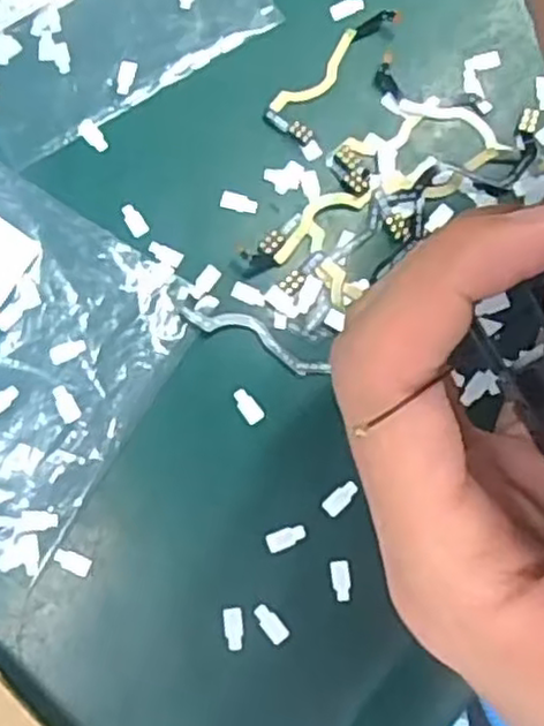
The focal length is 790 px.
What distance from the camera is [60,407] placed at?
0.233 m

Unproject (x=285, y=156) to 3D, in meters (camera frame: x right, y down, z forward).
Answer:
(0.004, -0.066, 0.247)

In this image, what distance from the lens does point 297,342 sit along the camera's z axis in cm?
23.9

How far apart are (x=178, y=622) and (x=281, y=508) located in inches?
1.70

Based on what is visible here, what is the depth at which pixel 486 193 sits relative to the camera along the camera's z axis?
247mm

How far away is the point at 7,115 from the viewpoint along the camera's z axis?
0.243 meters

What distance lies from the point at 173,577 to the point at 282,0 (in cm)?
18.4

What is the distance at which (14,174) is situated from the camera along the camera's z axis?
0.239 metres

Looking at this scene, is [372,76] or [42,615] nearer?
[42,615]

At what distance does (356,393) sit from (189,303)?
106 millimetres

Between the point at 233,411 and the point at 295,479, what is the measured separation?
0.027 metres

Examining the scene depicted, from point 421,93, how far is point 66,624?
0.192 meters

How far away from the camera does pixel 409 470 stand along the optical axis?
0.140 meters

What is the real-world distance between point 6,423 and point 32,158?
0.270ft

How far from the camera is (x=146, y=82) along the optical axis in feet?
0.805

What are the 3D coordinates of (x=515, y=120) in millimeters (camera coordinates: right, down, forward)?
(77, -77, 250)

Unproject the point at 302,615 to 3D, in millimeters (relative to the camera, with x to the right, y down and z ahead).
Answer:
(8, 70, 230)

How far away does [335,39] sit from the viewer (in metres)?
0.253

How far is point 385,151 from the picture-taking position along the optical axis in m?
0.247
